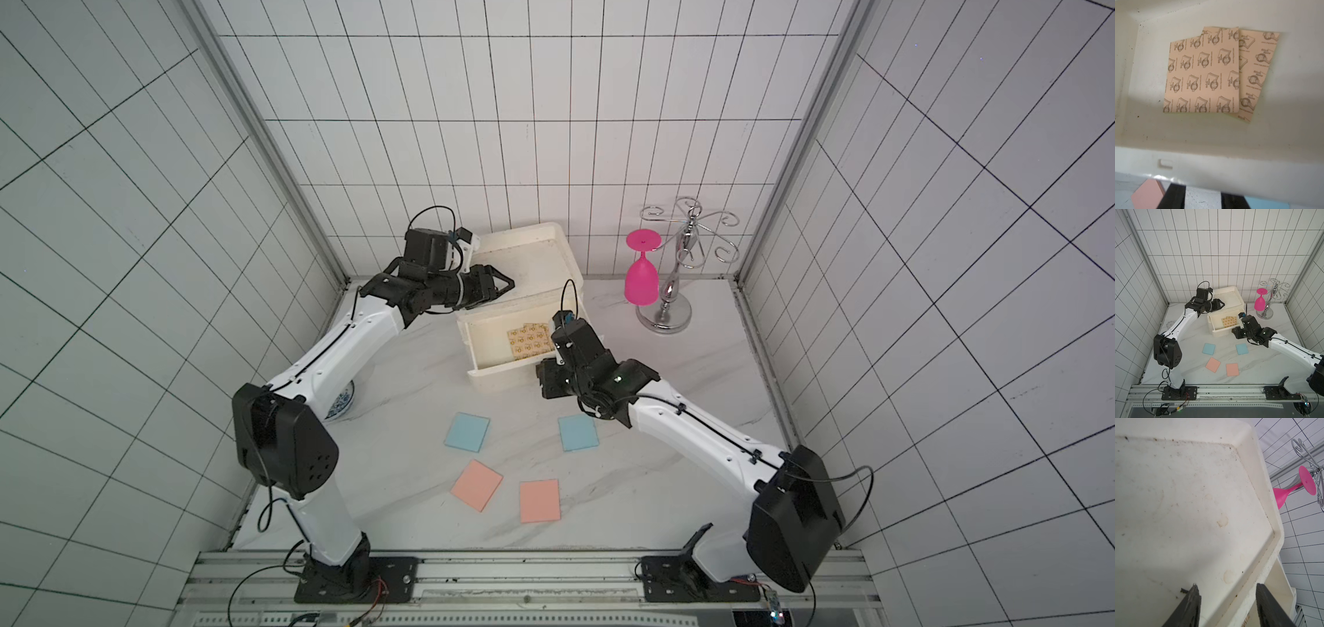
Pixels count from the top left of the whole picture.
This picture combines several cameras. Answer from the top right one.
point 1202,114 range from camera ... 128 millimeters
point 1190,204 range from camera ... 261 millimeters
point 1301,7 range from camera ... 117 millimeters
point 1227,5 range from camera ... 134 millimeters
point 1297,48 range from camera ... 115 millimeters
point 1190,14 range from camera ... 143 millimeters
